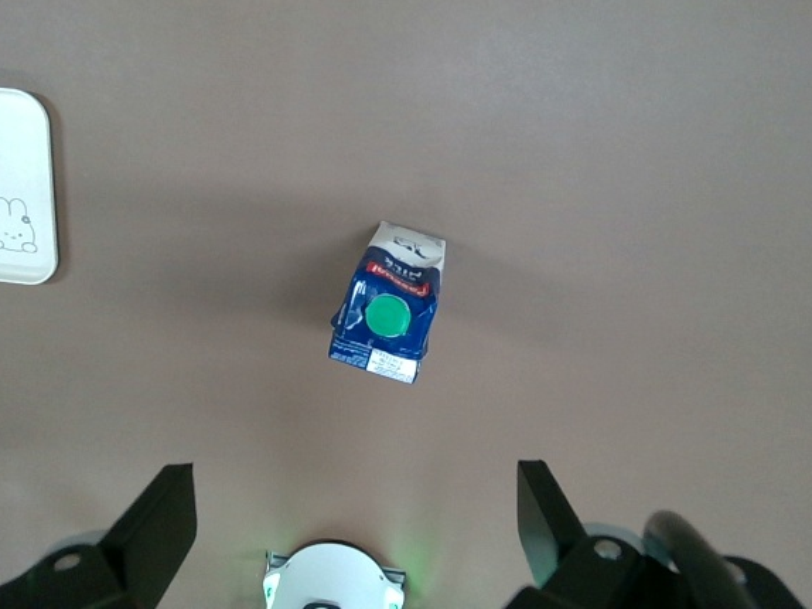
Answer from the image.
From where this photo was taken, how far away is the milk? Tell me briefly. Approximately 41.8 cm.
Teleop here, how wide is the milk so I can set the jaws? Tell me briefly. About 7.0 cm across.
